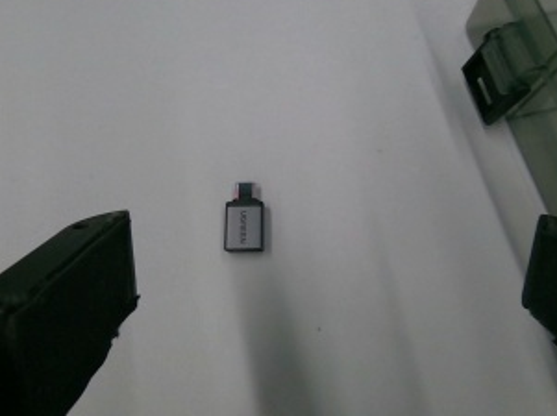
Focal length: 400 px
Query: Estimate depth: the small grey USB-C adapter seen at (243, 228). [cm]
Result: About 14.9 cm.
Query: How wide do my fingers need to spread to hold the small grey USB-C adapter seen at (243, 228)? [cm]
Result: Around 1.4 cm, I'd say.
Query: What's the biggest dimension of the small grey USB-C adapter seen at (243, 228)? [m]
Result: It's about 0.025 m long.
